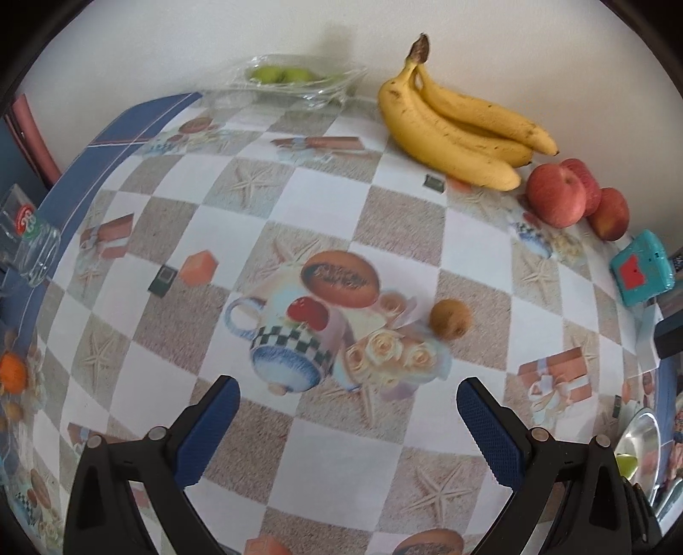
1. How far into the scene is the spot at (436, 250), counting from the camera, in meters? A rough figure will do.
about 0.19 m
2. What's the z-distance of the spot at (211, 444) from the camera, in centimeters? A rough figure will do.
about 8 cm
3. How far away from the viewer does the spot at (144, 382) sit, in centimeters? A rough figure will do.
about 13 cm
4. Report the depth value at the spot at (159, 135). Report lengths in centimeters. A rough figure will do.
about 24 cm
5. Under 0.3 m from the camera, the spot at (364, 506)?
yes
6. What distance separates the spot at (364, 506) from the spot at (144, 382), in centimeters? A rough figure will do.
about 16 cm
